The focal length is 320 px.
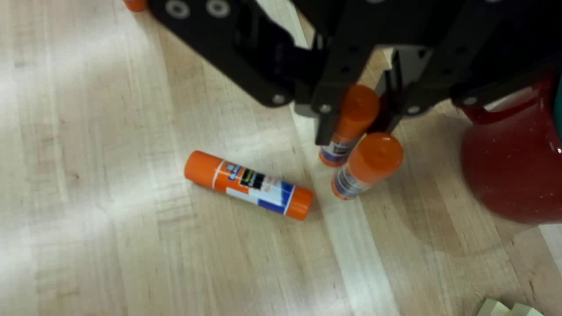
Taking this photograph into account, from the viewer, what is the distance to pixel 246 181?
0.666ft

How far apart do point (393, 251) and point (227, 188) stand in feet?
0.39

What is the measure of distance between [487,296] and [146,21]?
12.21 inches

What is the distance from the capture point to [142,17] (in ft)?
0.80

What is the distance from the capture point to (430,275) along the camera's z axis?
0.21m

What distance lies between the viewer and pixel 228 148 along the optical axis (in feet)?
0.74

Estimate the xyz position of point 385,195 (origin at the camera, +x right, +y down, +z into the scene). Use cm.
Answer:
(7.1, 2.5, 22.4)

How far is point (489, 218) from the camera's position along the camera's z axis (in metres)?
0.23

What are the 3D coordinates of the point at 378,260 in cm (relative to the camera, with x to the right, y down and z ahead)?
(6.4, 6.8, 21.6)

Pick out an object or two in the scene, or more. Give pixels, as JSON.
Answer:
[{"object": "red mug", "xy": [512, 171]}, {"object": "upright orange glue stick", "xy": [353, 116]}]

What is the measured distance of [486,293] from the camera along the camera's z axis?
0.707 ft

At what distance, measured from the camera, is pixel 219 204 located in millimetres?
223

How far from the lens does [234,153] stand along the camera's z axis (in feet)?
0.74
